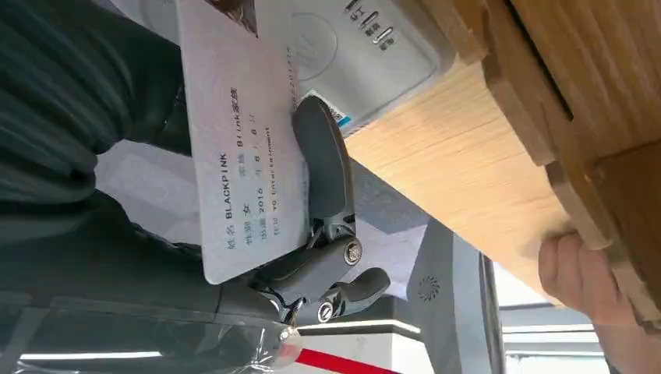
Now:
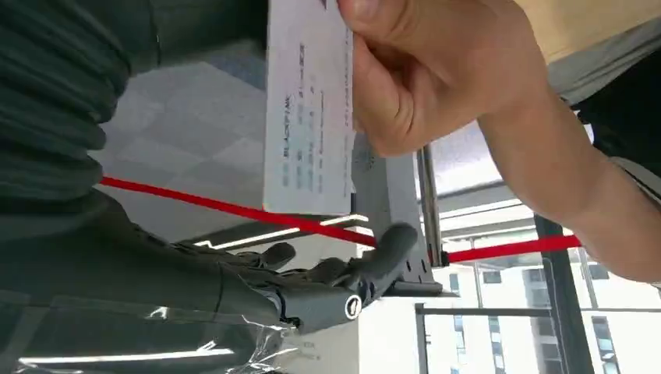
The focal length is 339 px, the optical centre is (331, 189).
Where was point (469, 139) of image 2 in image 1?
hidden
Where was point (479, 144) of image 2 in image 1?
hidden
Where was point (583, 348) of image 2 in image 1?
out of view
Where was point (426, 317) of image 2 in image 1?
out of view
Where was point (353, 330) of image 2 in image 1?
out of view
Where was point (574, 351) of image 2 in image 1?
out of view
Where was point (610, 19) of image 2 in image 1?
out of view
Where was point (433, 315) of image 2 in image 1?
out of view
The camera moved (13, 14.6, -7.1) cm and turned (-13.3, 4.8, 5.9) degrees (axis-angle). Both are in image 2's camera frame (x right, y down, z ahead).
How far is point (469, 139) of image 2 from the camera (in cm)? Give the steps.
In image 1: hidden, so can't triangulate
Depth: about 231.6 cm
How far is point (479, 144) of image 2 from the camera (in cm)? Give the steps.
In image 1: hidden, so can't triangulate
Depth: about 238.9 cm
